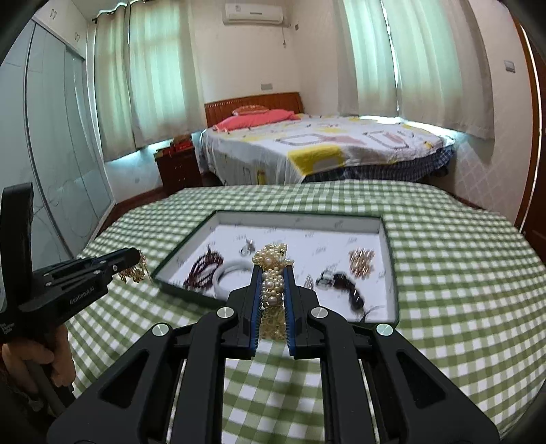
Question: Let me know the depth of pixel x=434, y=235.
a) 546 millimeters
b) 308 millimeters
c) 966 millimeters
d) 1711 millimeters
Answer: b)

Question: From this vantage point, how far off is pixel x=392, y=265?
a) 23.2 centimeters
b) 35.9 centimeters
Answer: a)

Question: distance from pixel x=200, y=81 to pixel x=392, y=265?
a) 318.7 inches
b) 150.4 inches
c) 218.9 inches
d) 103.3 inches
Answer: d)

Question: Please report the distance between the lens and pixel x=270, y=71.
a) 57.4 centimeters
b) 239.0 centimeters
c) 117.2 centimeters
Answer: b)

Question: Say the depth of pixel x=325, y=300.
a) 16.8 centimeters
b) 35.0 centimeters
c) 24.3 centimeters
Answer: c)

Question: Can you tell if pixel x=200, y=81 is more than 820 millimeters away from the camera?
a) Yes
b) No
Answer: a)

